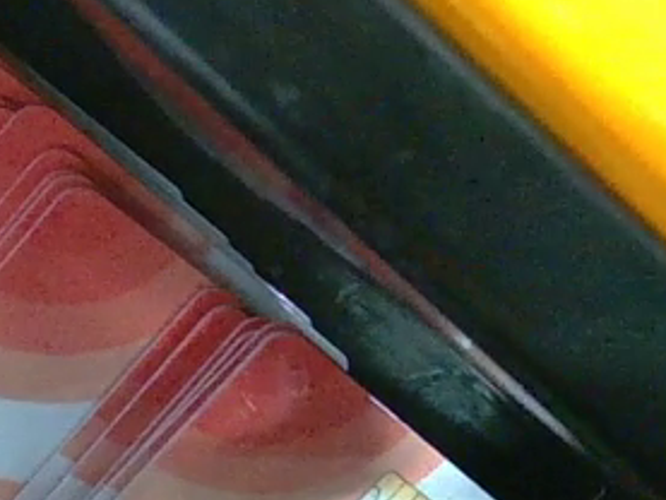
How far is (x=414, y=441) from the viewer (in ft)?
0.387

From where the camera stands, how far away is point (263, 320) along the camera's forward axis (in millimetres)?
112

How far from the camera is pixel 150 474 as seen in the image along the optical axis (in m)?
0.112

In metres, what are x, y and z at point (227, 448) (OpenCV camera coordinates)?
(-0.013, 0.024, 0.114)

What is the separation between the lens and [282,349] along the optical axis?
0.372 feet

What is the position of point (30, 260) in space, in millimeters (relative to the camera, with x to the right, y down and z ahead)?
(-35, 1, 106)

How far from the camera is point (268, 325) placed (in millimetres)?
112

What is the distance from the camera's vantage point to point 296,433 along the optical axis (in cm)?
11.5

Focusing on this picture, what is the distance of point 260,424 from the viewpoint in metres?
0.114

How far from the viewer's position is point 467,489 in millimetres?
120

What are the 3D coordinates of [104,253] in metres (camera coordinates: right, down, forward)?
(-0.027, 0.000, 0.108)

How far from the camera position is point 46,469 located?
11.0 cm
